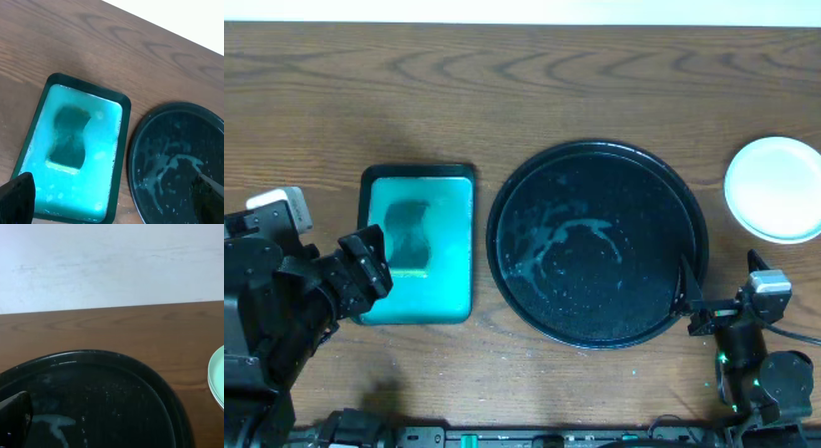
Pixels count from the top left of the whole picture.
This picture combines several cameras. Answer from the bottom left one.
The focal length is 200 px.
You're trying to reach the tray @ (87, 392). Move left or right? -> left
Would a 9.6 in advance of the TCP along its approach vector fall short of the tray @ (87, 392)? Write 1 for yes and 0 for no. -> 0
